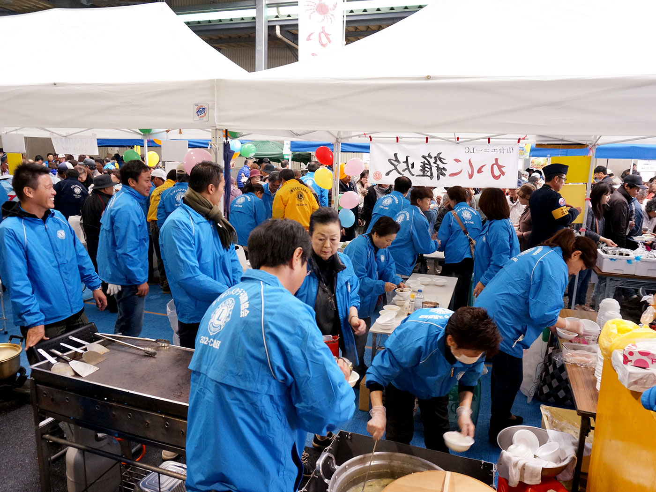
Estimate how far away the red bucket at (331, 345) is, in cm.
259.4
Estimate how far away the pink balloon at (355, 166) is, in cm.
691.8
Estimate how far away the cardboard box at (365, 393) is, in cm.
377.3
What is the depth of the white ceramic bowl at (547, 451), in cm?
223.4
